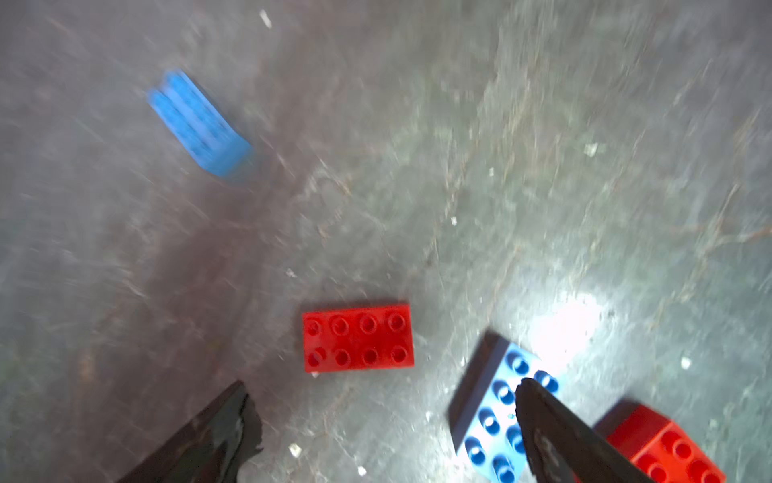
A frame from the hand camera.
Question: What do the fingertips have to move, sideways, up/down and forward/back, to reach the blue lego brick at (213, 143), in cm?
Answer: left by 11.1 / up by 6.0 / forward by 12.3

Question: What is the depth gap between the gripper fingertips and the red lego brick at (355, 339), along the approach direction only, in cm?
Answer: 5.2

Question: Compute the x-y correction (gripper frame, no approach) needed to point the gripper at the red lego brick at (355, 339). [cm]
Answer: left by 1.6 / down by 3.0

